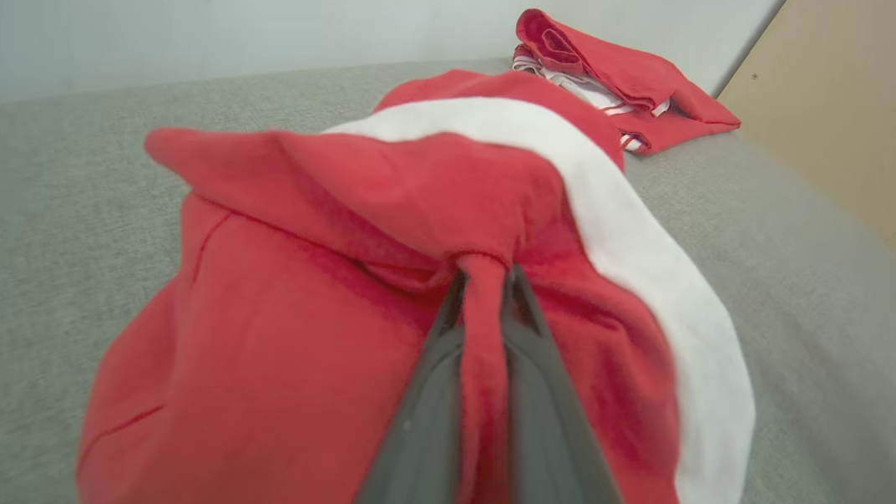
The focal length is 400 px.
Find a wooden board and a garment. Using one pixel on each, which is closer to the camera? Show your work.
Wooden board: at (873, 84), depth: about 89.6 cm
Garment: at (643, 81), depth: about 34.6 cm
Compare the depths: 34.6 < 89.6
Closer: garment
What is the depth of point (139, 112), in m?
0.199
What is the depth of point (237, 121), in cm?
21.1
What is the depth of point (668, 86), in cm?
34.1
